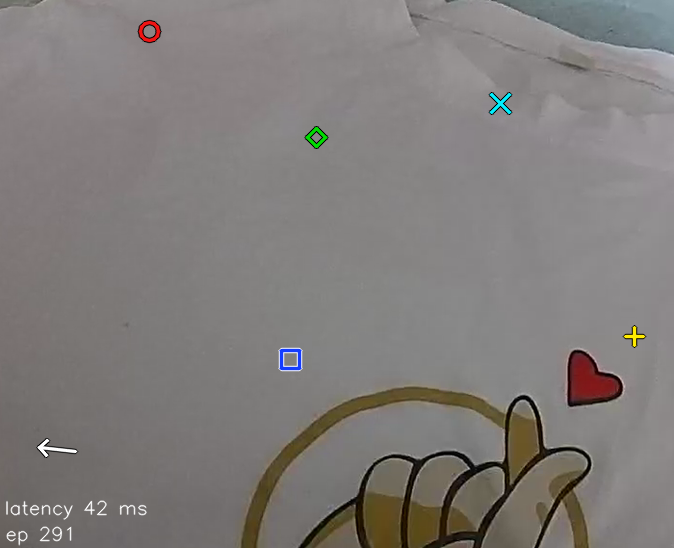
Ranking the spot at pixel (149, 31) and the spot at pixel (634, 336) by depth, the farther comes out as the spot at pixel (149, 31).
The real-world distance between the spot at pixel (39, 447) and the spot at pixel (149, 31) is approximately 6.5 inches.
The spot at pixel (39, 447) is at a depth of 5.7 inches.
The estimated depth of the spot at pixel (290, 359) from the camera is 6.2 inches.
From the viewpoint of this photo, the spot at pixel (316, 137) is 8.2 inches away.
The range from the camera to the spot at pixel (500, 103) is 8.7 inches.
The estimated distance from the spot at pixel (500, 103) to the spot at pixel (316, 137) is 2.4 inches.
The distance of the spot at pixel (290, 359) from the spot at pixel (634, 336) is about 3.3 inches.
